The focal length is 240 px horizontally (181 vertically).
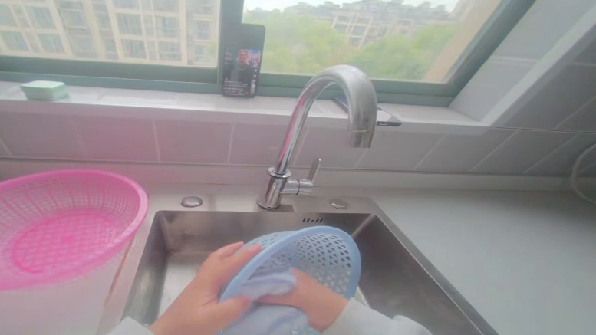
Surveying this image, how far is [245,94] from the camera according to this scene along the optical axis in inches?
20.67

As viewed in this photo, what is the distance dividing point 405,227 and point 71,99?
82.6cm

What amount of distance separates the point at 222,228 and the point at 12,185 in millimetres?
564

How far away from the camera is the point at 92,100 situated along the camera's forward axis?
0.38 meters

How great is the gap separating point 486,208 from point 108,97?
35.82 inches

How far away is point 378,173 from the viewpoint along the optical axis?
0.68 meters

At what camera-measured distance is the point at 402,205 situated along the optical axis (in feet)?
2.29

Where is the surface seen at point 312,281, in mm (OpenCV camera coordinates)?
(16, 179, 291)

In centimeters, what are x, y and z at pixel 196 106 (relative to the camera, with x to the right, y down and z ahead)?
(-19.2, -15.6, 44.5)

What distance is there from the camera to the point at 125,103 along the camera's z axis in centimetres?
39.7

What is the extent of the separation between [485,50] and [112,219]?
877 mm

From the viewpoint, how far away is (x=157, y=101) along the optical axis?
1.416 feet

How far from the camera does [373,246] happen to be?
1.828 ft

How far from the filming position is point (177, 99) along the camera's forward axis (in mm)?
463

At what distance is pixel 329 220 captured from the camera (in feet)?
3.30

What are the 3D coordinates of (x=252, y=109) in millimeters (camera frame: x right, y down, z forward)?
(-93, -152, 490)
